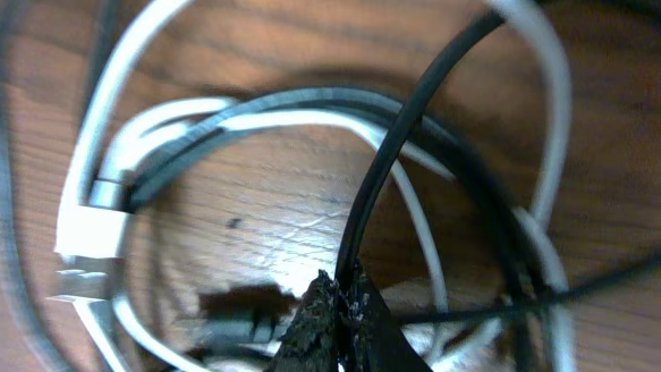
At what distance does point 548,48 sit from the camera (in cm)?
10.2

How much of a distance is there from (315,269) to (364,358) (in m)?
0.064

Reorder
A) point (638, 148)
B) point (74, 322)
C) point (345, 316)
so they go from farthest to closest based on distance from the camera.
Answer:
point (74, 322) → point (638, 148) → point (345, 316)

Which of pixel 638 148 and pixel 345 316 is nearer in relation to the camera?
pixel 345 316

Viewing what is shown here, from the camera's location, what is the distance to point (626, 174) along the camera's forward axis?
99 mm

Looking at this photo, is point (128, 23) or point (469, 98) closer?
point (469, 98)

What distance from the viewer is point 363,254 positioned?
0.118m

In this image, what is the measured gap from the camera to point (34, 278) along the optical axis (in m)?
0.153

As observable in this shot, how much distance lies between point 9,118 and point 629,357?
0.767 feet

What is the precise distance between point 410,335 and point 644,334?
0.207ft

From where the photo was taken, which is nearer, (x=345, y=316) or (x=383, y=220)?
(x=345, y=316)

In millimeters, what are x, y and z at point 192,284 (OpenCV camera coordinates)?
(-50, 36, 134)

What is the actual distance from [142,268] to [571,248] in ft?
0.475

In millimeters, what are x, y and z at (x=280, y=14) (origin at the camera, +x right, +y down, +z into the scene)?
(-16, -57, 120)

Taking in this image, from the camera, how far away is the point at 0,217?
0.509 ft

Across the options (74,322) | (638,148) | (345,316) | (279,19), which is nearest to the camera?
(345,316)

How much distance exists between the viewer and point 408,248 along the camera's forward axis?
0.115 metres

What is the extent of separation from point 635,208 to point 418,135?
6.1 cm

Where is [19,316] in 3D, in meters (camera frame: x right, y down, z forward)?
(-0.132, 0.055, 0.156)

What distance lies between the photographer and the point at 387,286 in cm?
11.7

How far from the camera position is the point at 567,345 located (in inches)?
4.13

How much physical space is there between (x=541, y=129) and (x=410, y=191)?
0.133 ft

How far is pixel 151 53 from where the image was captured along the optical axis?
13.2 cm
